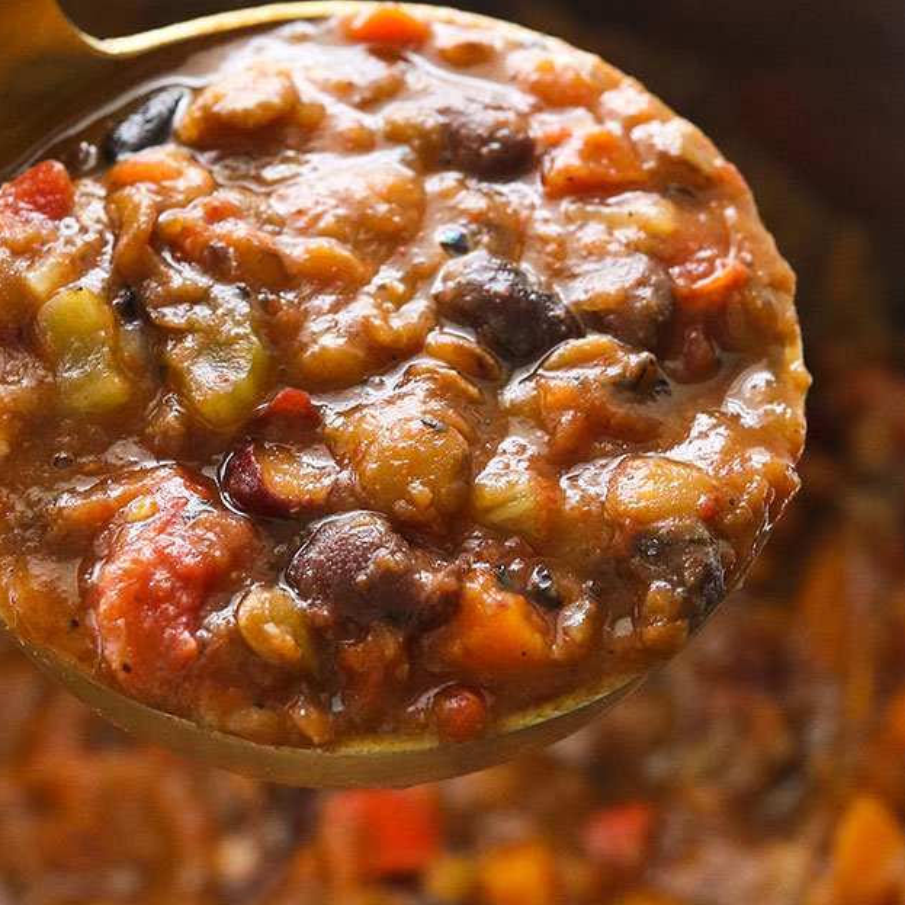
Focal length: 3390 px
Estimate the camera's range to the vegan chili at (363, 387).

33.3 cm

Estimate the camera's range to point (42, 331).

33.2 cm

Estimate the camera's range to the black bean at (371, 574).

31.6 cm

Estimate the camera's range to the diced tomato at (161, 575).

31.7 cm

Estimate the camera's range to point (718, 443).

33.2 cm

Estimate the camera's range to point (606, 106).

35.4 cm

